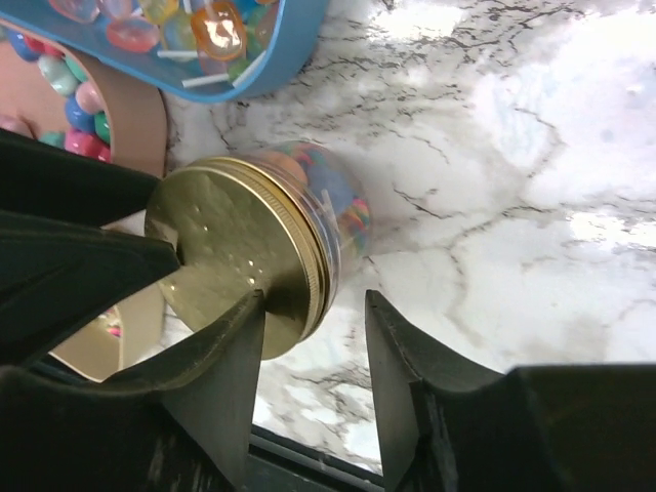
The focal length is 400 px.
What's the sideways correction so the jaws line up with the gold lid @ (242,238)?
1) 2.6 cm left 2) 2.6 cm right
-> 1
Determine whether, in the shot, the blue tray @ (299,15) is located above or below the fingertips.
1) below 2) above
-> 2
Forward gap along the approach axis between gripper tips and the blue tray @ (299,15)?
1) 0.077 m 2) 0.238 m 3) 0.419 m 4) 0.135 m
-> 1
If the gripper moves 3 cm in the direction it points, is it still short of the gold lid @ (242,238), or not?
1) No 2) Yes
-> 1
